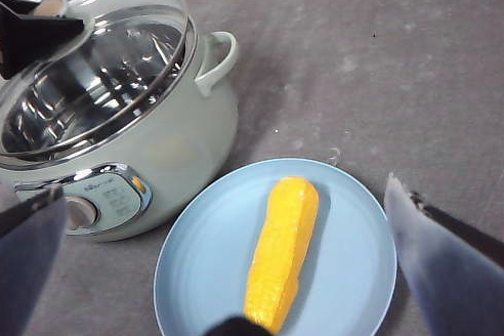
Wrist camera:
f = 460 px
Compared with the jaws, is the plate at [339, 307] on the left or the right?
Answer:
Right
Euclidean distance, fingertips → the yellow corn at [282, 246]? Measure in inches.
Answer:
9.6 inches
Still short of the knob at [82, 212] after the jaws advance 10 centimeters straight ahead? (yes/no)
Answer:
Yes
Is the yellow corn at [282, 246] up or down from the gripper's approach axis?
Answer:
Down
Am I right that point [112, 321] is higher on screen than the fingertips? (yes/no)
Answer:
No
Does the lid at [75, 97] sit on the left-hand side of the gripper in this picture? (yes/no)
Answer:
Yes
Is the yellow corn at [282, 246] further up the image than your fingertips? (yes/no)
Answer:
No
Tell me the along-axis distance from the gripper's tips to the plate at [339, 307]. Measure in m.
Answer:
0.151 meters
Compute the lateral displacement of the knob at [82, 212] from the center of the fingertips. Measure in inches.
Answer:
Left 5.0 inches
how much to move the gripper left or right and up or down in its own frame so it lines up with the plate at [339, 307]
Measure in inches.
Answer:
Right 3.2 inches / down 7.4 inches
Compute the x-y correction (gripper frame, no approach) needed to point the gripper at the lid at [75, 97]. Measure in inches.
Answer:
Left 7.1 inches / down 4.4 inches
